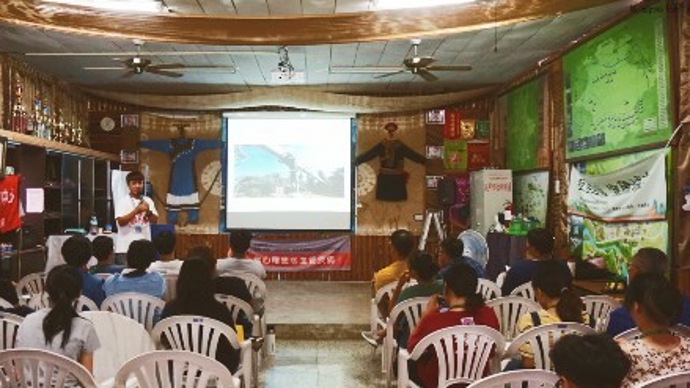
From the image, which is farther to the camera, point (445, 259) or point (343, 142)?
point (343, 142)

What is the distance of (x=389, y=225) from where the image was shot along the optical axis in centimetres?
1107

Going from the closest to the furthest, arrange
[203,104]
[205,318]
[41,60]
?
[205,318] → [41,60] → [203,104]

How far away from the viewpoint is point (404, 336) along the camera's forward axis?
182 inches

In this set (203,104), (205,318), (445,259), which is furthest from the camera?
(203,104)

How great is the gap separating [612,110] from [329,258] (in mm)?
5409

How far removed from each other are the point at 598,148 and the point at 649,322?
14.3 ft

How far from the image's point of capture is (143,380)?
2943 mm

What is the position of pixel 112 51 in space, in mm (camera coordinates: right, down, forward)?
(-2656, -1633, 7412)

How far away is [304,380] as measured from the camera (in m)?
5.37

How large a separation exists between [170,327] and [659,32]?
4613 mm

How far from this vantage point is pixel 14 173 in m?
7.35

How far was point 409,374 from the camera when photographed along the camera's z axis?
4004 mm

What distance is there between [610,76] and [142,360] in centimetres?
545

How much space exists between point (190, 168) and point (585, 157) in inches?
244

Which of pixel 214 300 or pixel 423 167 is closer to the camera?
pixel 214 300

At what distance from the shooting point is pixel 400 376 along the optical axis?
412 centimetres

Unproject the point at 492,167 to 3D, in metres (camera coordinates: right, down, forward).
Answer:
(2.31, -0.42, 10.67)

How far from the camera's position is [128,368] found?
2.87 meters

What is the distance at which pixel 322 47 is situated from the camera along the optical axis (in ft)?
24.6

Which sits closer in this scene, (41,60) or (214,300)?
(214,300)

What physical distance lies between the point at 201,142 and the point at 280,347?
526cm

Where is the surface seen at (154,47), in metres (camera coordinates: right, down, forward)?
(-2.13, -1.64, 7.31)
